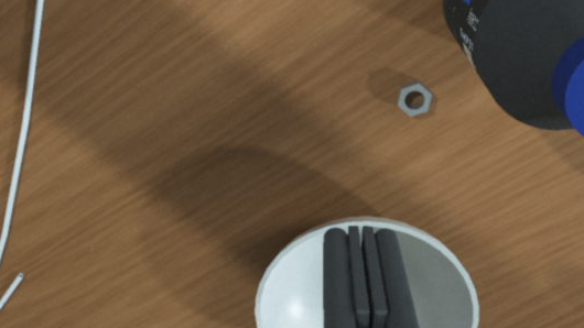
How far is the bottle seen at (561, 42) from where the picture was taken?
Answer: It's roughly 17.2 cm from the lens.
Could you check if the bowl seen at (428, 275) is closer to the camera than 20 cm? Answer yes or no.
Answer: no
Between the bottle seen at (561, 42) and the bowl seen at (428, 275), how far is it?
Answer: I get 21.2 cm.
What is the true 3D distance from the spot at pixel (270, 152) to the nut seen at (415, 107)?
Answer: About 8.5 cm apart.
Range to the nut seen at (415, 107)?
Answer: Looks like 31.5 cm.
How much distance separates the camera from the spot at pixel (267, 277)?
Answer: Roughly 33.3 cm from the viewpoint.
